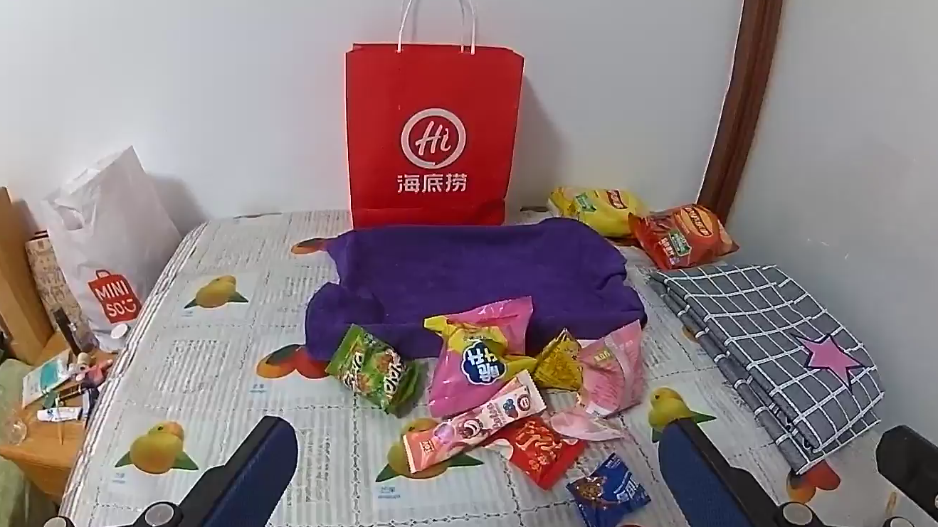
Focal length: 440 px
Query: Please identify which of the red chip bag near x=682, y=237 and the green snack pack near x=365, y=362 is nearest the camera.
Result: the green snack pack
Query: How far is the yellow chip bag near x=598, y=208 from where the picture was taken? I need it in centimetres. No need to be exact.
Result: About 67 centimetres from the camera.
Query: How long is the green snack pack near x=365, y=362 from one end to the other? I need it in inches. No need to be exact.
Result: around 3 inches
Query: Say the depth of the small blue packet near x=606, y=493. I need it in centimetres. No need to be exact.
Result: It's 30 centimetres away.
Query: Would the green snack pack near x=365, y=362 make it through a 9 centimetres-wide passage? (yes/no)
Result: yes
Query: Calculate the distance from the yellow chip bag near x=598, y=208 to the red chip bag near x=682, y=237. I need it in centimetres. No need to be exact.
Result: Straight line: 14 centimetres.
